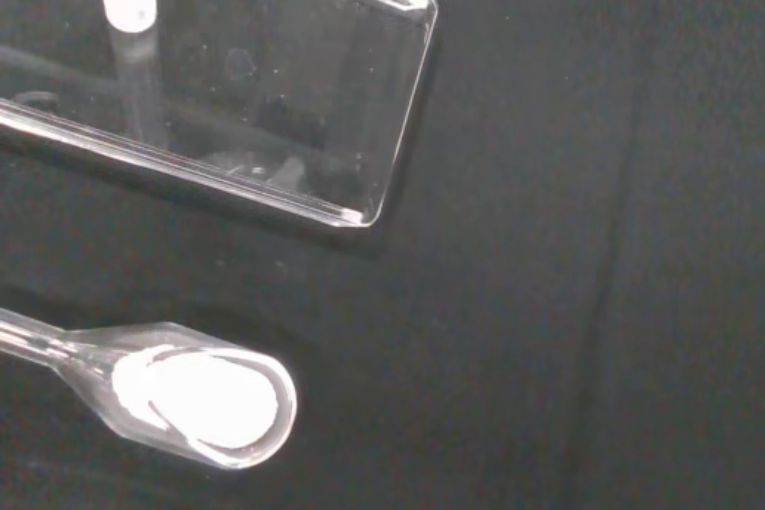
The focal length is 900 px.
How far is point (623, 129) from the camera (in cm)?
35.9
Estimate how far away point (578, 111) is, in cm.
35.5
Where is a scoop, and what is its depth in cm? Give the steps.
Location: (183, 392)
Edge pixels: (123, 436), (161, 323)
Size in the image = sqrt((161 - 123)^2 + (436 - 323)^2) = 119 px
Real size: about 3.5 cm
Depth = focal length * real size / size in the image = 900 * 3.5 / 119 = 26.5 cm
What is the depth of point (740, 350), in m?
0.349
